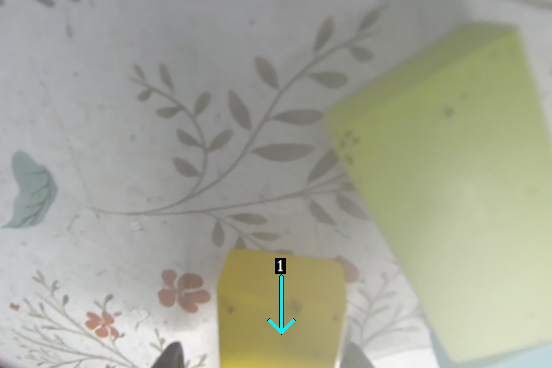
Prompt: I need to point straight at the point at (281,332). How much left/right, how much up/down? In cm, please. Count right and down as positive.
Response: 0.3, -2.5

